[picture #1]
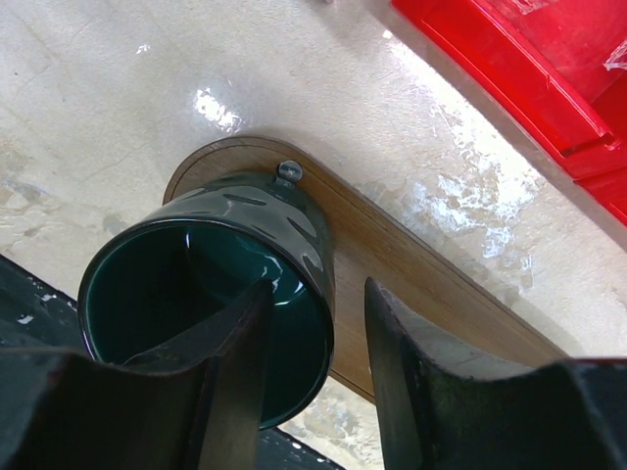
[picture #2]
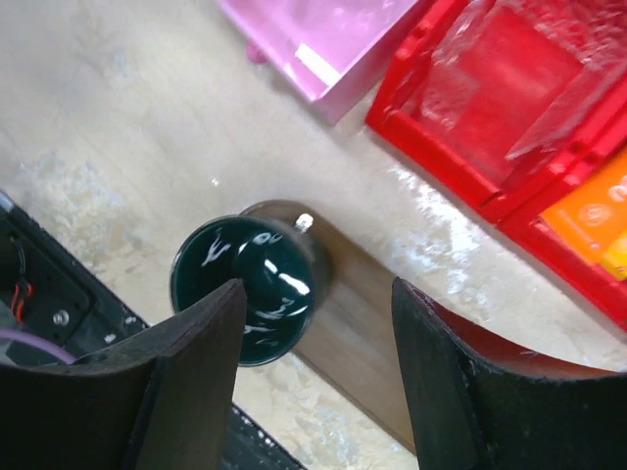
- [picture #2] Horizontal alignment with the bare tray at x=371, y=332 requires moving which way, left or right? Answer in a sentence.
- That's right.
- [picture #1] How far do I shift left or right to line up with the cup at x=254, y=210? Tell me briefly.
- Around 21 millimetres to the left.
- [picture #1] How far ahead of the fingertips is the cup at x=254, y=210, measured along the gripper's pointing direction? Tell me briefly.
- Roughly 9 millimetres.
